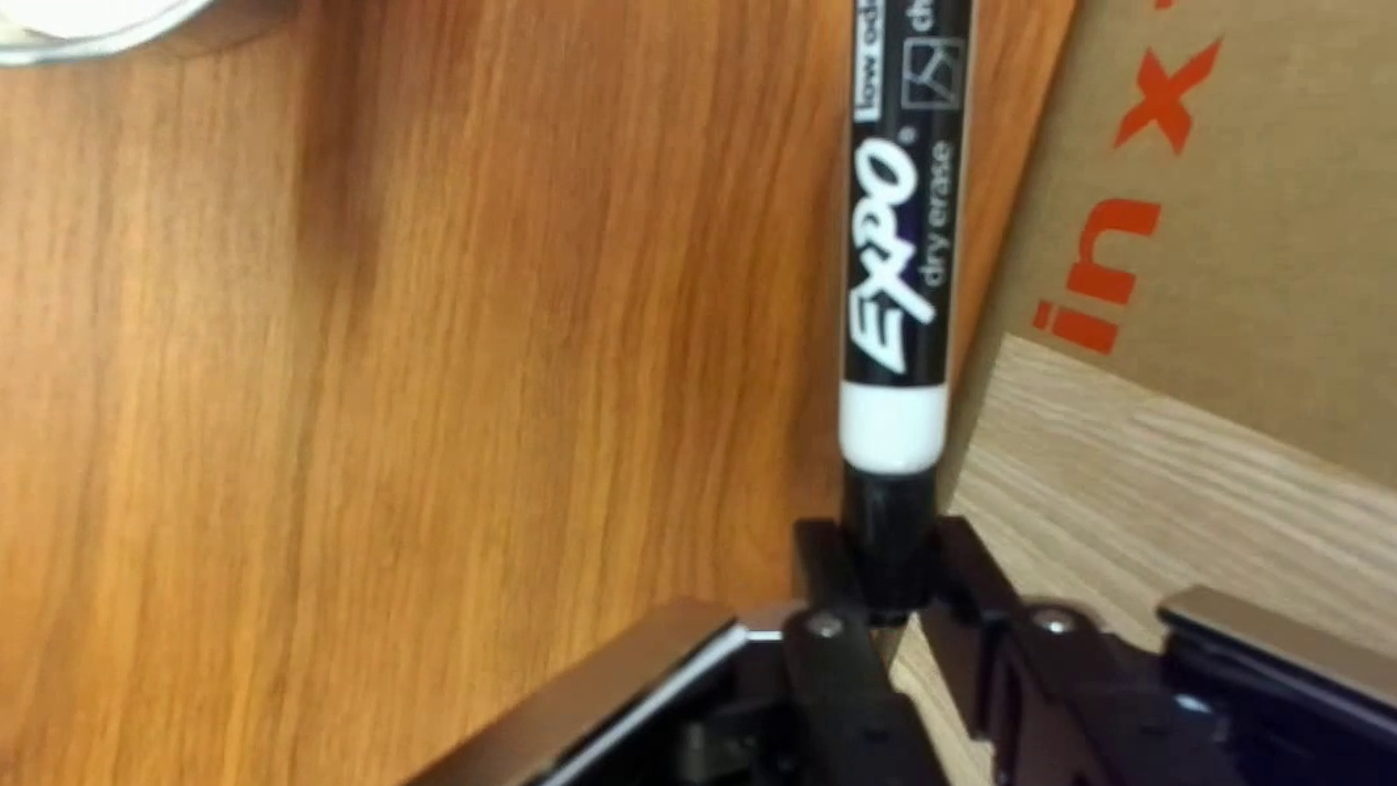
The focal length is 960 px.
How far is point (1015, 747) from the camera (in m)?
0.124
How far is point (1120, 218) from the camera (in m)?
0.200
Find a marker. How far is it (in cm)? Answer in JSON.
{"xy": [912, 50], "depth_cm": 12.8}
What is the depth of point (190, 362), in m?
0.202
